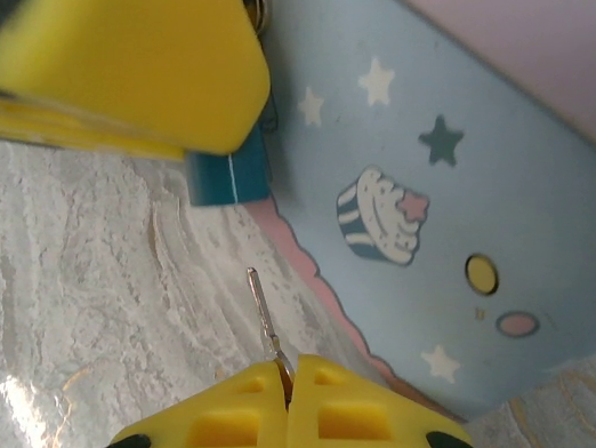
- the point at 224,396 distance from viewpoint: 0.076 m
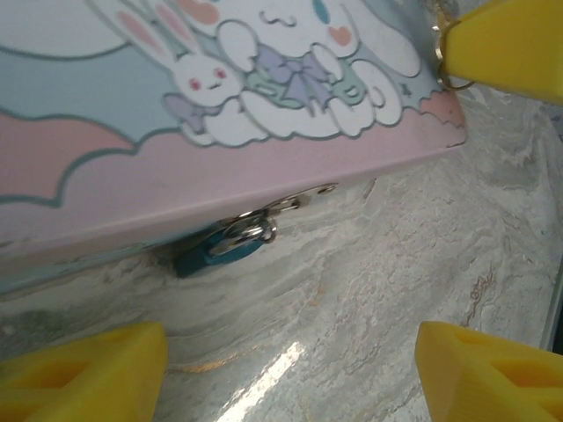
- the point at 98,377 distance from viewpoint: 0.064 m
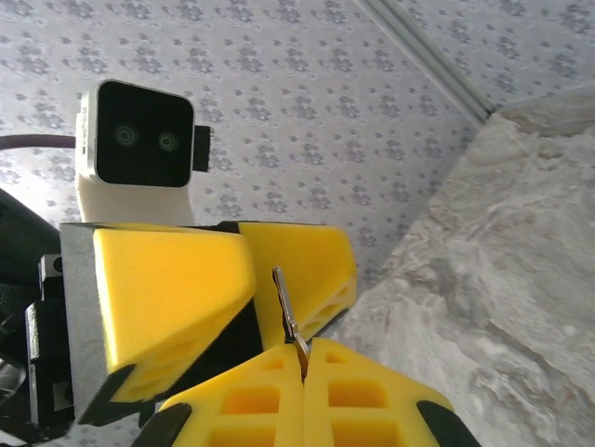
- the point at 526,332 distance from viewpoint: 0.374 m
